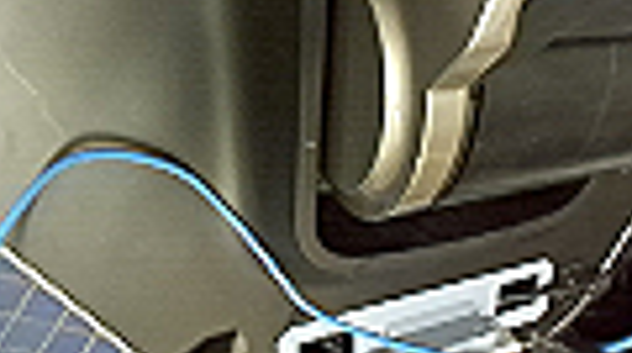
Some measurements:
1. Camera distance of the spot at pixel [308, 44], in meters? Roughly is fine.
0.19 meters
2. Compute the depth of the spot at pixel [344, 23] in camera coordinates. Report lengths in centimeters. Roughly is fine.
19 centimeters
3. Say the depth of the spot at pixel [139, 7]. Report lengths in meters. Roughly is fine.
0.20 meters
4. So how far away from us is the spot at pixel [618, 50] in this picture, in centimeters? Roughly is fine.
19 centimeters
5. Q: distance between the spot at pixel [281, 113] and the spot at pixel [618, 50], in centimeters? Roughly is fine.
14 centimeters
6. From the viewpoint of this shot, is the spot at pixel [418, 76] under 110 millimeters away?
no
